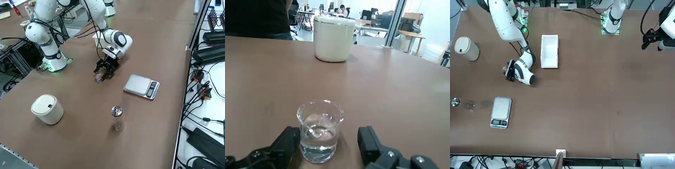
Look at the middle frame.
Comparing the brown counter @ x=267, y=92 and the point at x=231, y=46, the more distant object is the point at x=231, y=46.
In camera coordinates, the point at x=359, y=37 has a depth of two thousand four hundred forty-nine millimetres.
The point at x=377, y=87 lies at roughly three hundred forty-six millimetres from the camera.
The camera is separated from the point at x=254, y=87 by two hundred seventy-seven millimetres.
The distance of the point at x=303, y=80 from the brown counter @ x=267, y=92 is about eighty-seven millimetres.
Of the pair the point at x=351, y=95 and the point at x=438, y=85, the one farther out is the point at x=438, y=85.
In this image, the depth of the point at x=303, y=80 is roughly three hundred twenty-nine millimetres.
The vector from the point at x=359, y=37 to the point at x=231, y=46 has a length of two thousand two hundred thirty-four millimetres.
